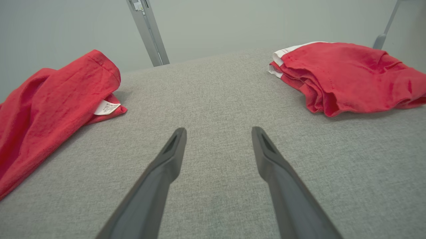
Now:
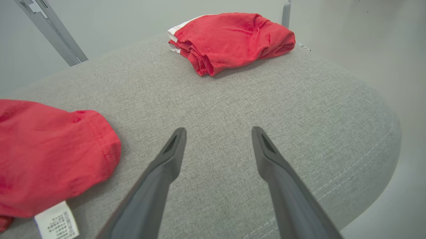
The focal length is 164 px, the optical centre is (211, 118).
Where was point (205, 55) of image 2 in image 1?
[330, 93]
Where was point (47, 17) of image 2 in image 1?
[145, 14]
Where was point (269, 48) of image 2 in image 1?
[409, 100]
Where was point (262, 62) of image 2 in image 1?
[390, 112]
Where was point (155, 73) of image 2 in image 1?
[253, 95]
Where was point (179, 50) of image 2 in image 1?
[279, 74]
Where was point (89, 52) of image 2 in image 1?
[173, 54]
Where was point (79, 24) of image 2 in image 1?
[169, 26]
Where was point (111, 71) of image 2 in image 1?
[204, 82]
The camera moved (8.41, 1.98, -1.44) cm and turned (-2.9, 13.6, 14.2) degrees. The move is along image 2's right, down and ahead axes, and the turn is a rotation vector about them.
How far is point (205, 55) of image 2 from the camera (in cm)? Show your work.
Same point in image 1: (330, 93)
Lens distortion: small
With the camera's turn undone = (330, 93) rotated by (2.9, -13.6, -14.2) degrees = (271, 67)
Parallax in x = 271 − 205 = 66 px
Pixels from centre = 271 − 211 = 60 px
Depth = (focal length × move right − pixels from centre × move ahead) / parallax = (164 × 8.41 − 60 × (-1.44)) / 66 = (1379.24 − (-86.4)) / 66 = 1465.64 / 66 = 22.2 cm
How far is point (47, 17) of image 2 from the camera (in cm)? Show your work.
Same point in image 1: (145, 14)
Lens distortion: too large to triangulate
Depth ≈ 51.1 cm
